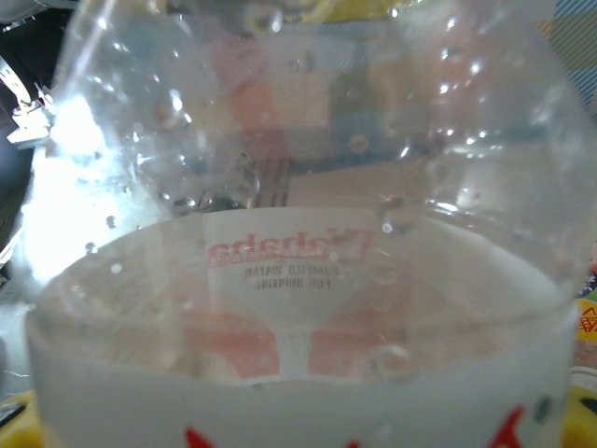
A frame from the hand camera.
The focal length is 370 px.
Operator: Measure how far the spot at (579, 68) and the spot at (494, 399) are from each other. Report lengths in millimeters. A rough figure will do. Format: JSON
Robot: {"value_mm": 710}
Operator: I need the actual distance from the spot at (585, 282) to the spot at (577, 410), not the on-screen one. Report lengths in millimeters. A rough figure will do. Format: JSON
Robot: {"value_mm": 356}
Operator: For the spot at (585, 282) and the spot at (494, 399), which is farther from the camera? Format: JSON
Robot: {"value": "spot at (585, 282)"}
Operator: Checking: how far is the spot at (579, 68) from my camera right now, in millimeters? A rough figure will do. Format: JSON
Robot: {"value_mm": 576}
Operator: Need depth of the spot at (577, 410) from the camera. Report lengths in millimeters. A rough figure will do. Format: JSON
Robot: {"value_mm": 63}
